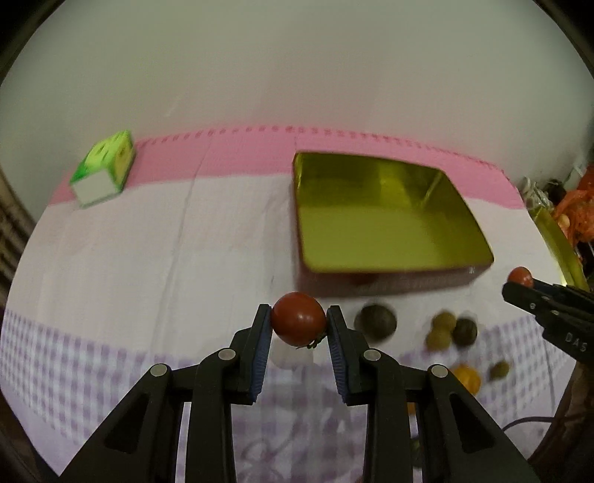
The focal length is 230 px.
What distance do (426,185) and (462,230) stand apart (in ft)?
0.294

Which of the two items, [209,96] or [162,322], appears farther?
[209,96]

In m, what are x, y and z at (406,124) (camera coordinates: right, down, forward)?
(0.224, -0.260, 0.377)

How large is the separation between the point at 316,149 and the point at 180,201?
9.05 inches

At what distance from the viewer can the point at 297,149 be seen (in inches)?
13.74

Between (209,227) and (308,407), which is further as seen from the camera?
(209,227)

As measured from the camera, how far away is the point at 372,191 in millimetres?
304

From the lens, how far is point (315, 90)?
0.332 meters

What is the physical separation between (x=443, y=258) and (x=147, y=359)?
0.350 metres

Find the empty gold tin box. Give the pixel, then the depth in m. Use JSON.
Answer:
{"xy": [386, 226], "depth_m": 0.269}

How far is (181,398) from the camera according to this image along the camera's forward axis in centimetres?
6.1

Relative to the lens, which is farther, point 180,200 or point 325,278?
point 180,200

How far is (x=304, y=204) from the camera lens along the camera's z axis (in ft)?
0.919

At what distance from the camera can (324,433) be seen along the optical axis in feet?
0.467

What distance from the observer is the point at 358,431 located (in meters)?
0.143

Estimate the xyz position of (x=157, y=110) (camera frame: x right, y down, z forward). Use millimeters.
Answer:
(-276, -277, 324)

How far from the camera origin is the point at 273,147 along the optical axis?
1.142ft

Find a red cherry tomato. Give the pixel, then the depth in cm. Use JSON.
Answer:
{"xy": [298, 318], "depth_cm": 10.3}

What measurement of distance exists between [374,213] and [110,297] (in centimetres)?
33.8
